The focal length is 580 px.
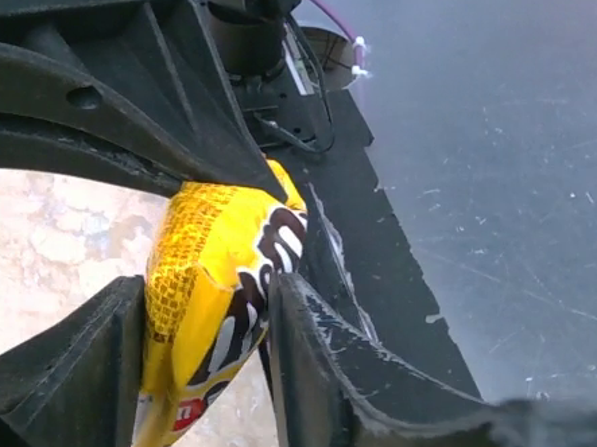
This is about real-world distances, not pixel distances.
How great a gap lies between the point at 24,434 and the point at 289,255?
10.5 cm

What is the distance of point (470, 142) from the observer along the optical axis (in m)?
0.463

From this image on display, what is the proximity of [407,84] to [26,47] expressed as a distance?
1.316ft

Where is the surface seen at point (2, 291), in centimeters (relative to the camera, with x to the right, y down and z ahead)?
(-19.1, 4.4, 35.6)

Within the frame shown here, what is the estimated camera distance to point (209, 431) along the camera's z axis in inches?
12.73

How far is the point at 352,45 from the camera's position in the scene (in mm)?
508

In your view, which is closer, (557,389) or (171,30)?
(171,30)

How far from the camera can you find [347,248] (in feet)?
1.292

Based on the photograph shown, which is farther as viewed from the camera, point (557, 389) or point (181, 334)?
point (557, 389)

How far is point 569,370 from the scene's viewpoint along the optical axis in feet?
1.181

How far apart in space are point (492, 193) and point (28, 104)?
362 millimetres

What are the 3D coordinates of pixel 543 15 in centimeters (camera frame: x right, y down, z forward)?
(23.5, -20.2, 57.2)

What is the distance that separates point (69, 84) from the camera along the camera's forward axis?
0.137 m

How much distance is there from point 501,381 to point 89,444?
30.4 cm

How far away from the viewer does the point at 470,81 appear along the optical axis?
1.659 feet

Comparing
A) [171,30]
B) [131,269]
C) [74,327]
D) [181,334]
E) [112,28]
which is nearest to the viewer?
[74,327]

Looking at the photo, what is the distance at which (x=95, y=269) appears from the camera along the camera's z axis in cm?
37.3

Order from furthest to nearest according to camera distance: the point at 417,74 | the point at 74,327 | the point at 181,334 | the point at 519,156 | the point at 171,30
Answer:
the point at 417,74 → the point at 519,156 → the point at 171,30 → the point at 181,334 → the point at 74,327

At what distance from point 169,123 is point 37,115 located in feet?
0.134

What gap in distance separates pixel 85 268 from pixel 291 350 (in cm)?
29.6

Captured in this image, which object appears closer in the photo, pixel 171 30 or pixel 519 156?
pixel 171 30

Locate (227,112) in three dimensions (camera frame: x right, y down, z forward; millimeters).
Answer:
(-25, -38, 194)

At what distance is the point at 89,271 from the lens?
372 millimetres
